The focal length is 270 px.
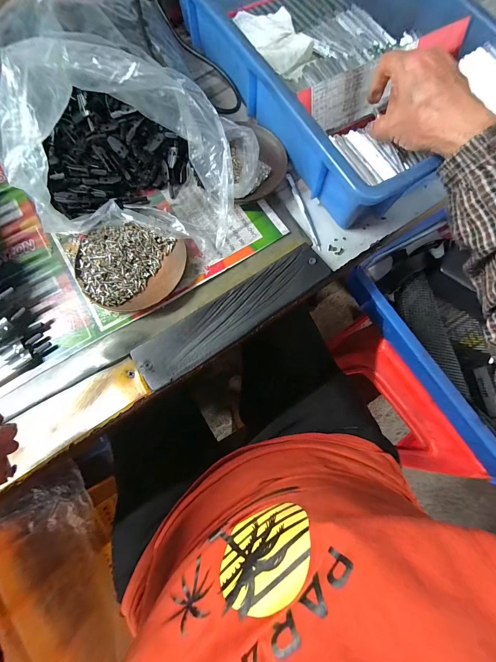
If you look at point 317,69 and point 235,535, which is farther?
point 317,69

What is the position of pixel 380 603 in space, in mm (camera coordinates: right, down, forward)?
(71, 145, 144)

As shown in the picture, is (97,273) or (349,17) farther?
(349,17)

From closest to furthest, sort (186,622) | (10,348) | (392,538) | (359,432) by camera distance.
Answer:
(392,538)
(186,622)
(10,348)
(359,432)

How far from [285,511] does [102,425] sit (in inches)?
7.30

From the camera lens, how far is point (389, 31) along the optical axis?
401 millimetres

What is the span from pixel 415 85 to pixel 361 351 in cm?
35.9

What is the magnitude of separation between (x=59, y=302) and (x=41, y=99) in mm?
178

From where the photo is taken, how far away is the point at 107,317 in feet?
0.939

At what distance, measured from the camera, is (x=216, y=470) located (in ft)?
1.130

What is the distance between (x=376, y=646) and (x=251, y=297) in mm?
253

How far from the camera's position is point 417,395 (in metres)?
0.423

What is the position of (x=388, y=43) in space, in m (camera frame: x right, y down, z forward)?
(0.204, -0.419, 0.393)

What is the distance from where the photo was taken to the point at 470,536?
0.158 meters

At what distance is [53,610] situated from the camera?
46.2 centimetres

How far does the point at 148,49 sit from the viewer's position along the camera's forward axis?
0.285 m

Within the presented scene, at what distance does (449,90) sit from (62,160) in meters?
0.389

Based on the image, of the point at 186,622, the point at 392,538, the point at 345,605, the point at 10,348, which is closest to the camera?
the point at 345,605

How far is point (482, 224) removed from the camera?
0.226 meters

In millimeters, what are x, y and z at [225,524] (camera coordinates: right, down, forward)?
(-21, 181, 253)

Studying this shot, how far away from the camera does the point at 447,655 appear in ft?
0.391

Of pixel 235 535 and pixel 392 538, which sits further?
pixel 235 535

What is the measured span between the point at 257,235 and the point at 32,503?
0.606 metres
